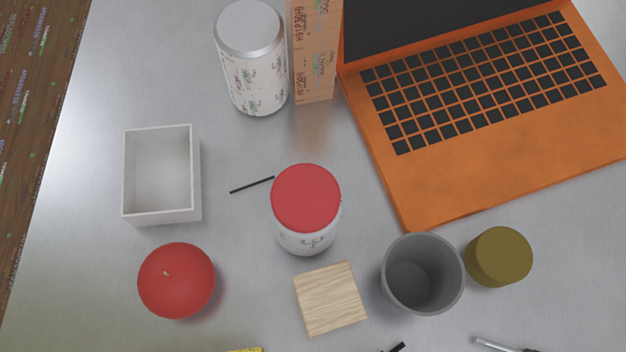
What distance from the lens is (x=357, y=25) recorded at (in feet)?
1.670

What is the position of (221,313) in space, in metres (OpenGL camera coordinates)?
(-0.089, -0.135, -0.474)

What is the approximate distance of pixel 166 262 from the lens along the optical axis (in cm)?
42.6

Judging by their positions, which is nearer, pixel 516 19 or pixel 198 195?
pixel 198 195

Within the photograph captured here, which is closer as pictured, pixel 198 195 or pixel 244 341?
pixel 244 341

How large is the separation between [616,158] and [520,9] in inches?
8.09

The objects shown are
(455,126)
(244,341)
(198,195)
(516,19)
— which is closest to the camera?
(244,341)

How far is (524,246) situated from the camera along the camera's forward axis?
462mm

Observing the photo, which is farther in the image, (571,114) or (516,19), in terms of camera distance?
(516,19)

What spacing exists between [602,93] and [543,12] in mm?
122

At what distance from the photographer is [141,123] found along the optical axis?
1.781 feet

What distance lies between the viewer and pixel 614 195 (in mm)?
522

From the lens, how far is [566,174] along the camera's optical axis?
517 millimetres

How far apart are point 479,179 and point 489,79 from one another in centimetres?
12.3

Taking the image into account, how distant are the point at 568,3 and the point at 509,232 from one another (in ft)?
1.052

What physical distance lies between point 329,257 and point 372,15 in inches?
10.04

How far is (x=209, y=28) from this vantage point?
58.8 cm

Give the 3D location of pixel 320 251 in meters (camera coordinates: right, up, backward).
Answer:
(0.007, -0.076, -0.486)

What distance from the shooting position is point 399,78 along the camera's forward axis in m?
0.553

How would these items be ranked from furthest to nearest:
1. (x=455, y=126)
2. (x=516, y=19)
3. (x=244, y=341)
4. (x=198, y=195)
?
(x=516, y=19), (x=455, y=126), (x=198, y=195), (x=244, y=341)

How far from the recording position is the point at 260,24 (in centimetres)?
44.5

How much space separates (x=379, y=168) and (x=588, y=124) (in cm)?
24.1

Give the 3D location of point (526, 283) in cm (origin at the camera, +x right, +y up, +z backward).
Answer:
(21.6, -10.9, -48.8)
